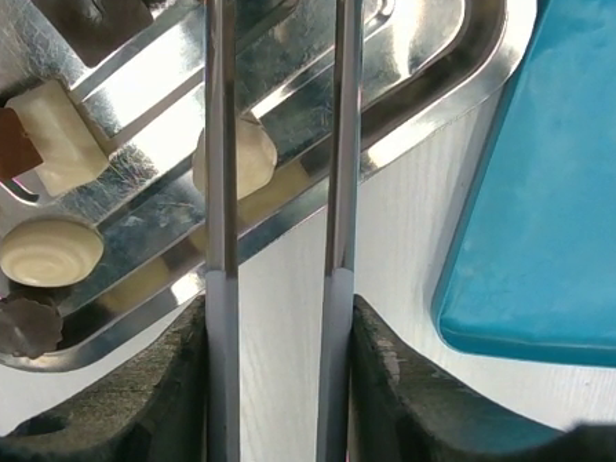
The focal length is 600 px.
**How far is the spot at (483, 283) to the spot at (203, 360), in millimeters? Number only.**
192

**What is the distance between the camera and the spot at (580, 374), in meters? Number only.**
0.311

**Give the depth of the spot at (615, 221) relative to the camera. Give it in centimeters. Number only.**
25.9

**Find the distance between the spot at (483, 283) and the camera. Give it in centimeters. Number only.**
26.9

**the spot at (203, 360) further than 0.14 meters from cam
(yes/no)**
no

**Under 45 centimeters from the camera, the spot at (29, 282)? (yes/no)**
yes

